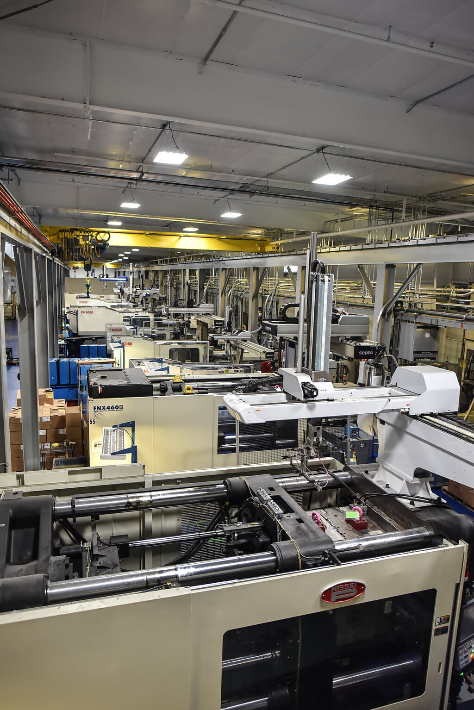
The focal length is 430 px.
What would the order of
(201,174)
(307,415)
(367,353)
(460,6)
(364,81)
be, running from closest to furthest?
(307,415) < (460,6) < (364,81) < (367,353) < (201,174)

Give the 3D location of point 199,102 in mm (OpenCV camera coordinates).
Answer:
(-318, -2134, 3656)

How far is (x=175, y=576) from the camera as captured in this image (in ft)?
5.20

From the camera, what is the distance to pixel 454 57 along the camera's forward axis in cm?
321

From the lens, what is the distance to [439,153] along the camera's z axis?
4500 mm

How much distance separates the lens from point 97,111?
3945 mm

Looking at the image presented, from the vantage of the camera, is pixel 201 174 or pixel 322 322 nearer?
pixel 322 322

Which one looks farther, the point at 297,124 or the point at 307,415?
the point at 297,124

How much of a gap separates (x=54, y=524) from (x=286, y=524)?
43.8 inches

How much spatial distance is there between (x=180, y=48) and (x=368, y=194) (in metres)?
4.60

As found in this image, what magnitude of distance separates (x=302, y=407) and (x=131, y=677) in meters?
1.31

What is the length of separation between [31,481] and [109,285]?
81.8 ft

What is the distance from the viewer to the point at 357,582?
5.42 feet

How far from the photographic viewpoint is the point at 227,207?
866 centimetres

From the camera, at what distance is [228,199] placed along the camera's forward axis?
331 inches

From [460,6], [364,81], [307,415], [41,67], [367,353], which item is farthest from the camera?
[367,353]

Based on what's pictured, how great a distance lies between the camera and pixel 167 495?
2143 millimetres

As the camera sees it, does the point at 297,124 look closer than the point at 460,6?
No

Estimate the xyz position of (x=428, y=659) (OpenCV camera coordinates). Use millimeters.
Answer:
(812, 1291, 1838)

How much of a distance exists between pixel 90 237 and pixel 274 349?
273 inches

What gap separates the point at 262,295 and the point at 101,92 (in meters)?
10.4

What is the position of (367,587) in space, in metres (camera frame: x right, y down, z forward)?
(0.50, 0.90, 1.68)

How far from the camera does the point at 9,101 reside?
4066 millimetres
